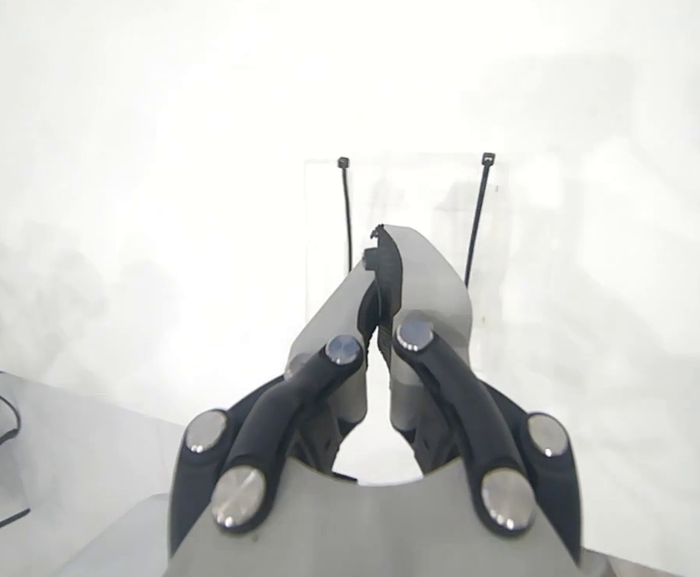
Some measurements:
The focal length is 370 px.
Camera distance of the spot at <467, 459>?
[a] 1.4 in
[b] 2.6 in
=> [b]
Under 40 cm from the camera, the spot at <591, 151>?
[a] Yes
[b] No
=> [a]
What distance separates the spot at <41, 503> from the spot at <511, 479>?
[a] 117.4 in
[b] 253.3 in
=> [a]
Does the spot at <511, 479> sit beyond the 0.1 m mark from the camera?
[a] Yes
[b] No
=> [b]
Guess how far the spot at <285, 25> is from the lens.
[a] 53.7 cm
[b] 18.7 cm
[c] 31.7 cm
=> [b]
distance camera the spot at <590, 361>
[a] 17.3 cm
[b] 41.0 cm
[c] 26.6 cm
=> [a]
